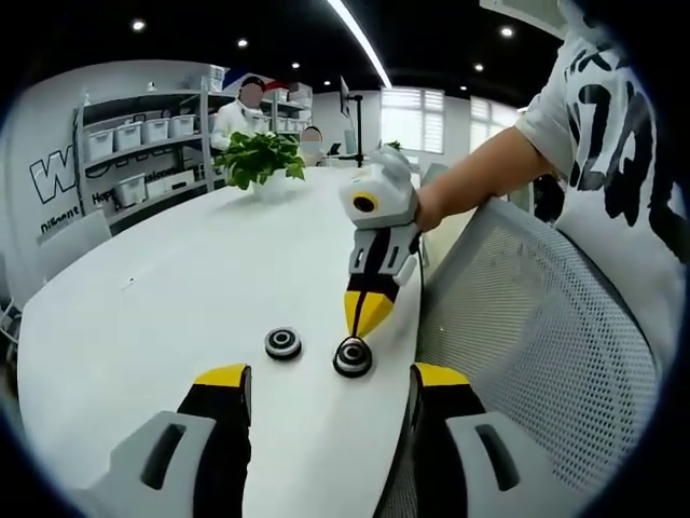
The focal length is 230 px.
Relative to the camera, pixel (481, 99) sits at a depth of 11 feet.
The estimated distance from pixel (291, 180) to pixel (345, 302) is 4 feet.
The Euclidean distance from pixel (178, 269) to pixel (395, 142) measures 14 feet.
